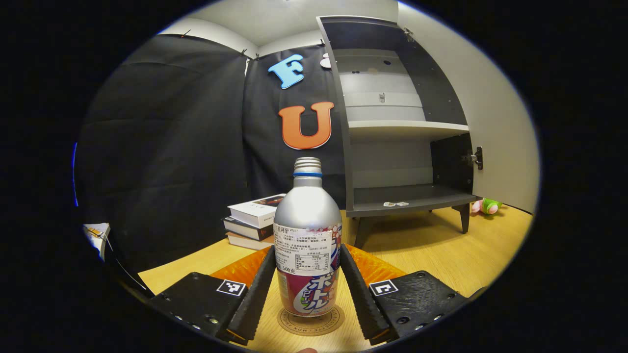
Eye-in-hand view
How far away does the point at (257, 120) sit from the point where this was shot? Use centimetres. 82.8 centimetres.
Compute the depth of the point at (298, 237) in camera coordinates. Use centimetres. 10.3 centimetres.
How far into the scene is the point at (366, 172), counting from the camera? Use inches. 21.9 inches.
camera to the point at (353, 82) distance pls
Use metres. 0.544 metres.
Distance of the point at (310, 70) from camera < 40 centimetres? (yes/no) No.
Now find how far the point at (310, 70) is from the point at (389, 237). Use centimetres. 108.5 centimetres.
